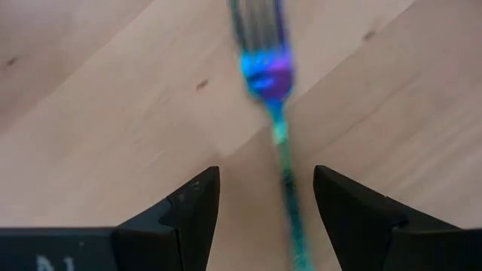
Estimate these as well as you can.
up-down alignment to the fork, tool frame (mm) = up: 58
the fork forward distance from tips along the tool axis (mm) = 33
